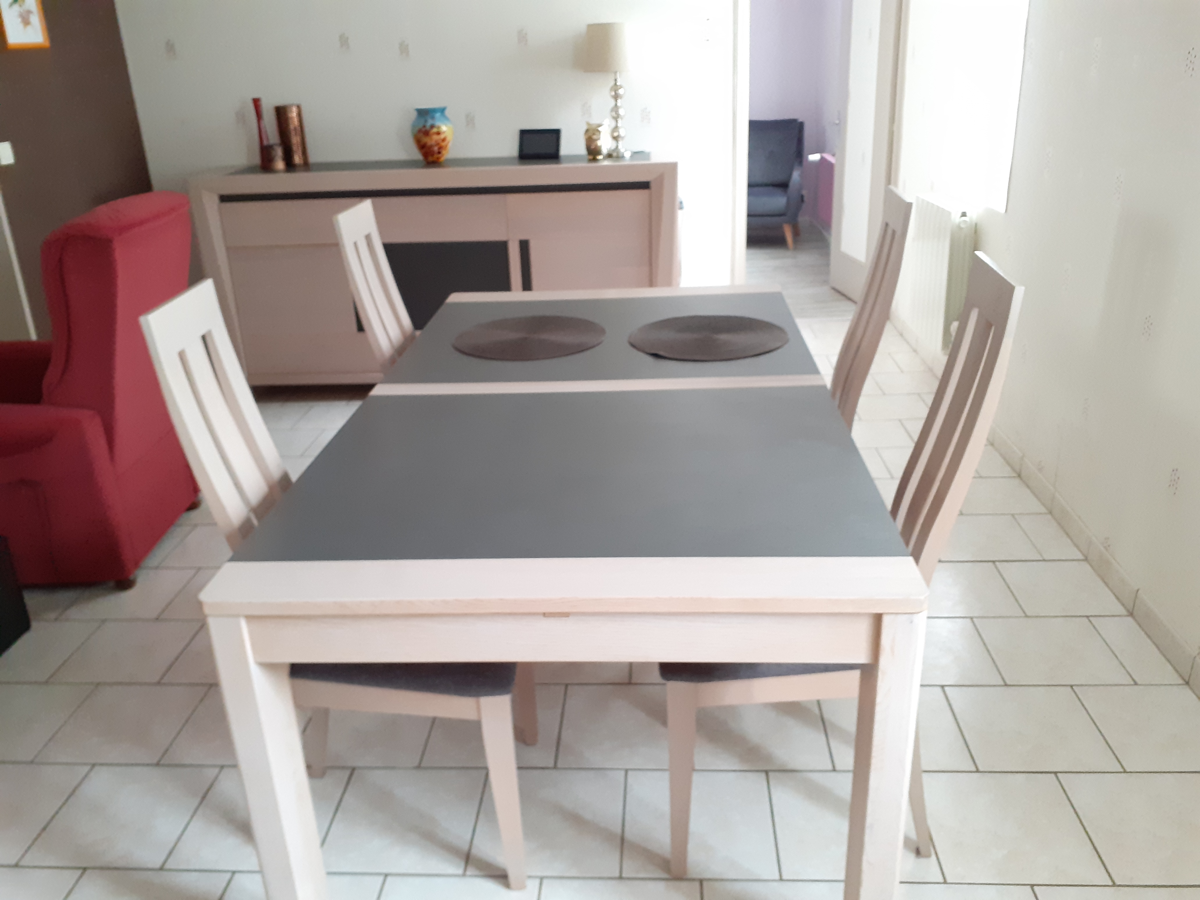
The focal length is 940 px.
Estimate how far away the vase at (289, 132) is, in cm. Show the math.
Edge pixels: (287, 104), (296, 166)
Actual span ≈ 28.1 cm
Span in the image = sqrt((296 - 287)^2 + (166 - 104)^2) = 63 px
Distance from the camera = focal length * actual span / span in the image = 940 * 28.1 / 63 = 419.3 cm
